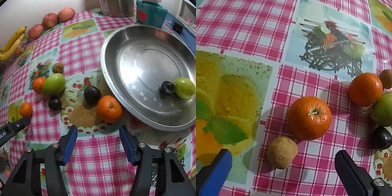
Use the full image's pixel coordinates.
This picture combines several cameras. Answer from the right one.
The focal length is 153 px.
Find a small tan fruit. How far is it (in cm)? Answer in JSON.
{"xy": [282, 152], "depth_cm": 11.1}
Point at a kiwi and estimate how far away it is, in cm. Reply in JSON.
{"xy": [388, 78], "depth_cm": 14.8}
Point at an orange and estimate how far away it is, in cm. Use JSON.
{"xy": [309, 117], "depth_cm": 11.2}
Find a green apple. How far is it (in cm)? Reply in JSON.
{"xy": [388, 108], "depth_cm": 12.5}
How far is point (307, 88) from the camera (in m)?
0.149
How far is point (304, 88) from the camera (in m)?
0.149
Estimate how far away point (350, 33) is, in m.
0.177
